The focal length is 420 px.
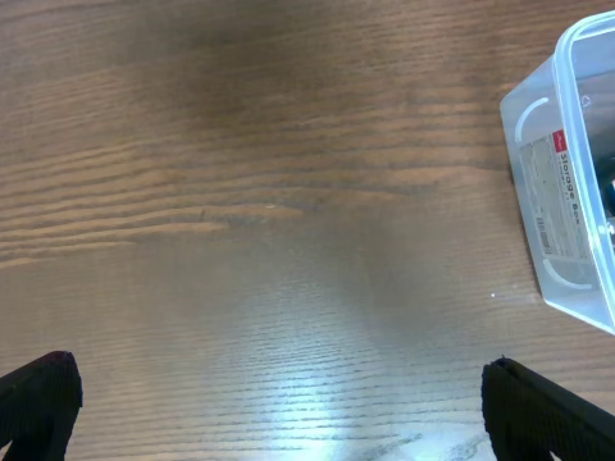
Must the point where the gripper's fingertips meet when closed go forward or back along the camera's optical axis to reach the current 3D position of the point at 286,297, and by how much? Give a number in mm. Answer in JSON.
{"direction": "forward", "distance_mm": 228}

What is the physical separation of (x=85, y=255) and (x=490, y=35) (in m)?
0.361

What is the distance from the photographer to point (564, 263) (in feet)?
0.893

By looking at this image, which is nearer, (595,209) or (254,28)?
(595,209)

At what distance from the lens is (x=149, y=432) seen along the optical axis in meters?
0.321

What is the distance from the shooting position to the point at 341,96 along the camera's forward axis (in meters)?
0.325

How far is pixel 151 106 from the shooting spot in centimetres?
32.5

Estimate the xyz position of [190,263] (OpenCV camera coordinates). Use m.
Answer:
(-0.093, 0.026, 0.323)

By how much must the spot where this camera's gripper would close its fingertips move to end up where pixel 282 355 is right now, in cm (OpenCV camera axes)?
(-1.3, 6.3, 22.7)

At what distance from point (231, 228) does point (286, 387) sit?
13.1 centimetres

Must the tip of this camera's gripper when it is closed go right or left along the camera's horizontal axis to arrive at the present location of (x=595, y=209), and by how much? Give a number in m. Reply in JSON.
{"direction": "right", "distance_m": 0.158}

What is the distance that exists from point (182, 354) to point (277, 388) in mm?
79

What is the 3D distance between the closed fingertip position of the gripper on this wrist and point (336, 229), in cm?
23.3

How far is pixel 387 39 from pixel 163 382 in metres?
0.321

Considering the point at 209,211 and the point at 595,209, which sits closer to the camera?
the point at 595,209

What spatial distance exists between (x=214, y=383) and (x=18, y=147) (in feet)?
0.818

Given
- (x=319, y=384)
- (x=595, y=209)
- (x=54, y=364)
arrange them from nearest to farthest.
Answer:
(x=54, y=364)
(x=595, y=209)
(x=319, y=384)

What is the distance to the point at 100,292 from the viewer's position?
12.71 inches

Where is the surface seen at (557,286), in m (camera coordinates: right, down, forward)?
(0.170, 0.038, 0.292)

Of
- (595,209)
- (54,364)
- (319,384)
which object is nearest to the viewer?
(54,364)

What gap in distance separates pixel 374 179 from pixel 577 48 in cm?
14.5

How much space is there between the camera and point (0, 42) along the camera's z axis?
1.068 ft

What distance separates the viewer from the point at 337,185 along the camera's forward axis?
12.76 inches

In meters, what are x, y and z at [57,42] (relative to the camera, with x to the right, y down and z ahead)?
(-0.205, -0.154, 0.326)

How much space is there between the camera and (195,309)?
0.323 m

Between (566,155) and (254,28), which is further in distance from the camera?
(254,28)

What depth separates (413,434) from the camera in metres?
0.322
